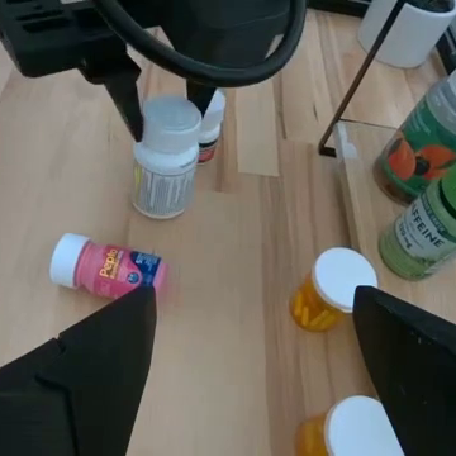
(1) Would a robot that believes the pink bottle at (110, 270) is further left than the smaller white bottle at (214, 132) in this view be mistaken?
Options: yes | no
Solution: no
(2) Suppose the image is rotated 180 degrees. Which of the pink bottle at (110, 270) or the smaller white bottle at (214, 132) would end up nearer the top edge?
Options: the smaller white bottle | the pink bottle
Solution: the pink bottle
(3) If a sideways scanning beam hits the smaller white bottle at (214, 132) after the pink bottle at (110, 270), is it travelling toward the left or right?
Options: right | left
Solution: right
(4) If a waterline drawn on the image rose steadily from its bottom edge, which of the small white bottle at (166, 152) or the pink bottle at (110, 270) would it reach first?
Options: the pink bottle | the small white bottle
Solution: the pink bottle
